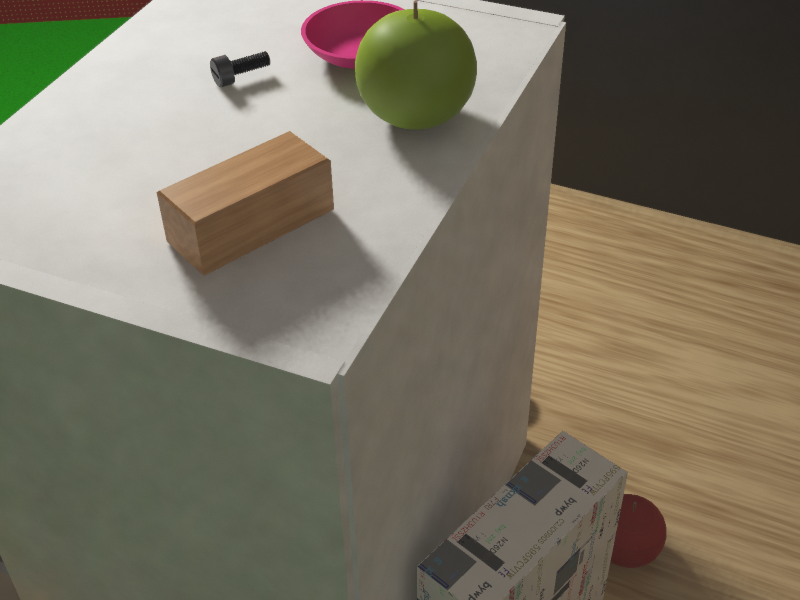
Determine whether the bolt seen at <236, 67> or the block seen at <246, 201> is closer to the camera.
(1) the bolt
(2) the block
2
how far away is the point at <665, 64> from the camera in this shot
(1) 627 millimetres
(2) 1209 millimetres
2
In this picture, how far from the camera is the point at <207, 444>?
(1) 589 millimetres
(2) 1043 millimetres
1
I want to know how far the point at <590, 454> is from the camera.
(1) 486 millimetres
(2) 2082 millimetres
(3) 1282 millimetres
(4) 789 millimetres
4
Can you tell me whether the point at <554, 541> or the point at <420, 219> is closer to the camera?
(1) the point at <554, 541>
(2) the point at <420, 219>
2
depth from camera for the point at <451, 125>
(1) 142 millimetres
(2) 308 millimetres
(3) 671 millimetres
3
